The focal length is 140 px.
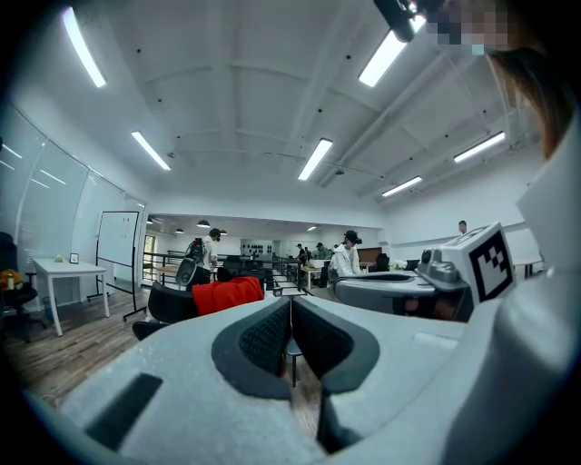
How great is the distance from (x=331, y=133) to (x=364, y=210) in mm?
3373

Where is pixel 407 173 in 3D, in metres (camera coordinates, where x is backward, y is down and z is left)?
(-3.363, -1.788, -3.662)

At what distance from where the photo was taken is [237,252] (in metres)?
5.485

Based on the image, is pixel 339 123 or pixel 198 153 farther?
pixel 198 153

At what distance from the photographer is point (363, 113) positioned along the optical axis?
203.2 centimetres

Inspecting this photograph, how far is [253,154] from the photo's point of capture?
136.26 inches

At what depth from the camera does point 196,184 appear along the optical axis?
359.9 cm

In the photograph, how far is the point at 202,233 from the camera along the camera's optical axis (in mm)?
5894

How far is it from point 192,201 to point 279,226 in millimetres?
3280

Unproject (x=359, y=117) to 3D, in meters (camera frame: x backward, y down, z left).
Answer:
(-2.136, -2.271, -1.399)

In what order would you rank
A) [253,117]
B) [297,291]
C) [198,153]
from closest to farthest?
1. [253,117]
2. [198,153]
3. [297,291]

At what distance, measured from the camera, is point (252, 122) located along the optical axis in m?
2.450

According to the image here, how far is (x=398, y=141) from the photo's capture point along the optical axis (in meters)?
2.406

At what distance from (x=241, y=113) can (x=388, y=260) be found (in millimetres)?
6583

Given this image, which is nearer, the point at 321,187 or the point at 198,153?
the point at 198,153

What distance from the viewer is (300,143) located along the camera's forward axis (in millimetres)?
2927

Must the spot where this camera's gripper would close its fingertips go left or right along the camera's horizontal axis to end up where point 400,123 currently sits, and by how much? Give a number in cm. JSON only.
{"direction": "right", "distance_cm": 214.4}

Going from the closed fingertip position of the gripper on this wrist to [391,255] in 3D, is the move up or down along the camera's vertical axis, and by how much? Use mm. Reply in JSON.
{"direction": "down", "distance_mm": 1022}

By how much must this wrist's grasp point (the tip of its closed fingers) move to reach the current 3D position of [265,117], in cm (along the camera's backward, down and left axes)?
(-224.3, -238.2, 52.9)

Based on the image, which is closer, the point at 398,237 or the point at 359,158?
the point at 359,158

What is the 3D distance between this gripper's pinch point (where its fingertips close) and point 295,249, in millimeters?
5417

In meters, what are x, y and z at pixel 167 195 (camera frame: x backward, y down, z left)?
(-3.290, -1.040, 3.758)

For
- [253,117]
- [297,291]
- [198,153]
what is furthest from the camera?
[297,291]

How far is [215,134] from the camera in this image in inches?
103.76

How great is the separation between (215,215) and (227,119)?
2.492 meters

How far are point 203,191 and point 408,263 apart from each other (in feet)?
16.108

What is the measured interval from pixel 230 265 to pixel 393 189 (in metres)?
4.857
